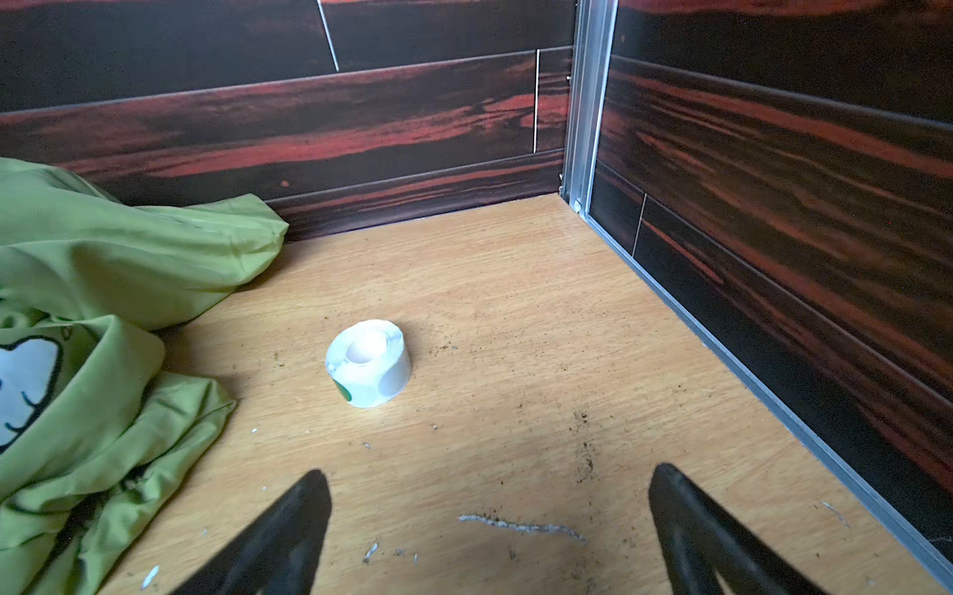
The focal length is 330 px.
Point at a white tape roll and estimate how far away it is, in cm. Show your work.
Location: (369, 360)
Endpoints: (349, 327), (393, 397)
Span in the image = √((393 - 349)² + (397 - 327)²) = 83 px
Physical span ≈ 5.9 cm
Depth = focal length · physical span / span in the image = 330 · 5.9 / 83 = 23.5 cm
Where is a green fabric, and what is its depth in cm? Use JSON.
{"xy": [110, 271], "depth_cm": 24.4}
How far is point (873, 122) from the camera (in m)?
0.18
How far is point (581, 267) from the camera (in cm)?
33.2
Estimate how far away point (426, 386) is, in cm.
23.9
